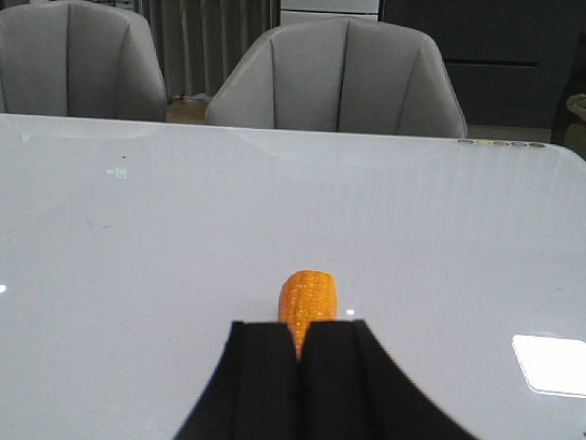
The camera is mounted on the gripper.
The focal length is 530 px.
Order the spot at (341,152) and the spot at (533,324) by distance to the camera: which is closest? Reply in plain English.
It's the spot at (533,324).

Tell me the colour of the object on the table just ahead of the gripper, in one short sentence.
The object is orange.

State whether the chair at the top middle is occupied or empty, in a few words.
Empty, nobody sitting

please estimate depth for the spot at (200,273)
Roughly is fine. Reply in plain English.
About 481 mm.

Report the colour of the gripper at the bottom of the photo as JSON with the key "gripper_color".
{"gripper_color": "black"}

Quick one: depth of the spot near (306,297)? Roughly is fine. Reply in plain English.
Somewhere near 376 mm.

